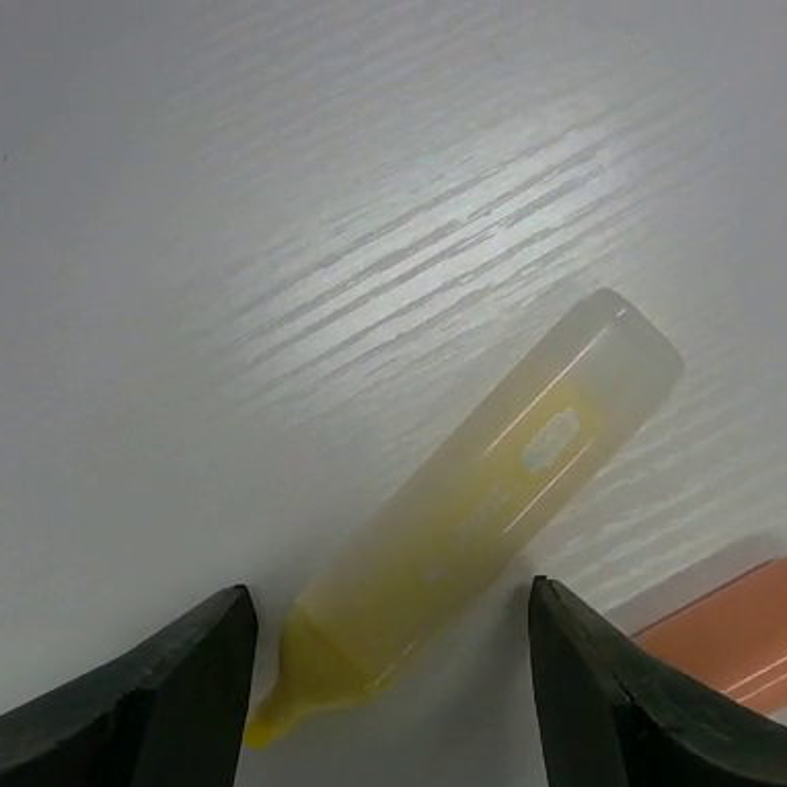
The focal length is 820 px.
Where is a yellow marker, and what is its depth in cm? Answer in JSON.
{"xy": [594, 379], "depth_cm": 15.0}
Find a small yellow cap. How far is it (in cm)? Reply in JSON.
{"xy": [317, 679], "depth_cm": 15.0}
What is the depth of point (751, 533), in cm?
15.3
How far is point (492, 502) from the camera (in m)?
0.15
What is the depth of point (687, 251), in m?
0.15
